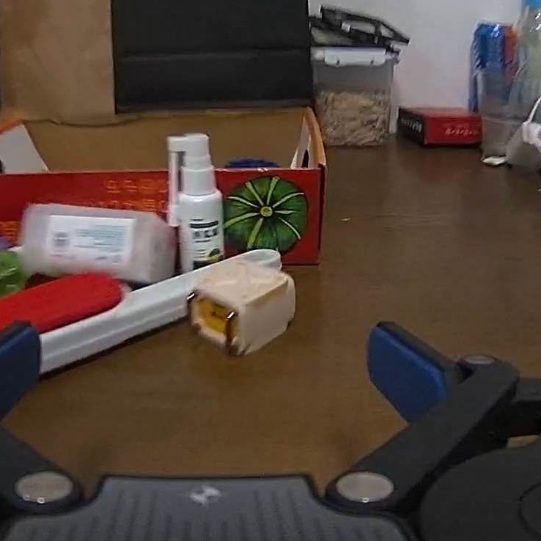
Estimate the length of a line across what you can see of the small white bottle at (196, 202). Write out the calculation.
True span ~ 3.3 cm
Edges: (169, 204), (221, 202)
Apparent span = sqrt((221 - 169)**2 + (204 - 202)**2) = 52 px
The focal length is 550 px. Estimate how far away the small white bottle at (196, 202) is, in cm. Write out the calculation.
Distance from the camera = focal length * true span / apparent span = 550 * 3.3 / 52 = 34.9 cm
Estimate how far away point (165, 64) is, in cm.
67.9
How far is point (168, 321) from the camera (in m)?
0.303
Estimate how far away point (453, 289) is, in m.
0.327
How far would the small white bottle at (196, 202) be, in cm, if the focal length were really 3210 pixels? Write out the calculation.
Distance from the camera = focal length * true span / apparent span = 3210 * 3.3 / 52 = 203.7 cm
